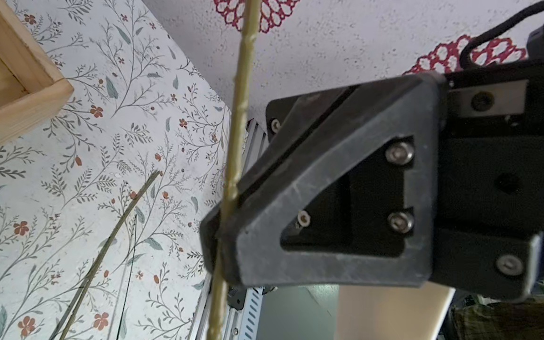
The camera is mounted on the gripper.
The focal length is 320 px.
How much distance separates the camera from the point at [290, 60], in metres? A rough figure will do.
0.65
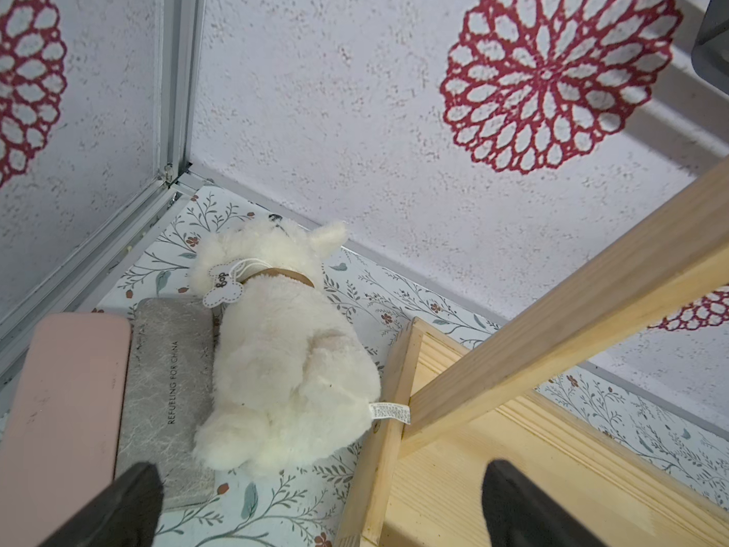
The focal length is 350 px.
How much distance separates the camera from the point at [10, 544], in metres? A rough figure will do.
0.18
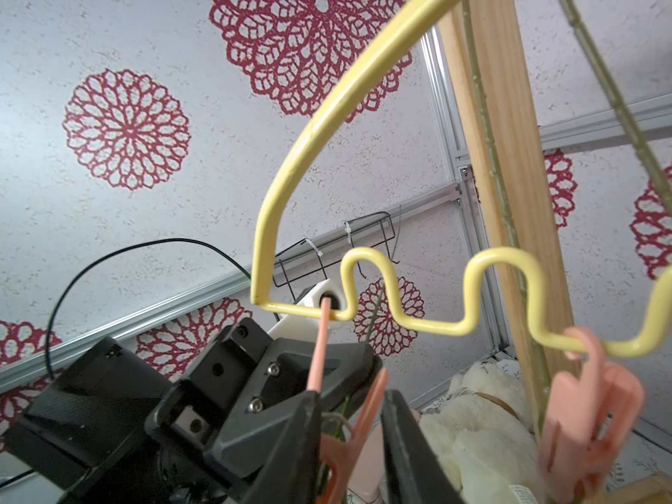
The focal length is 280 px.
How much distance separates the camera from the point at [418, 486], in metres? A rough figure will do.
0.06
